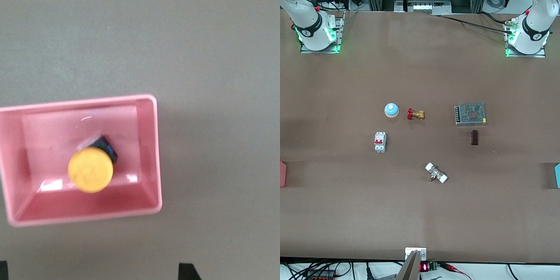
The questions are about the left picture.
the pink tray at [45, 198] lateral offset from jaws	left by 64 mm
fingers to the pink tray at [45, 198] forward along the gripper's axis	161 mm
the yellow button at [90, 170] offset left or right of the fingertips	left by 10 mm
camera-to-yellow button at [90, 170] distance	250 mm
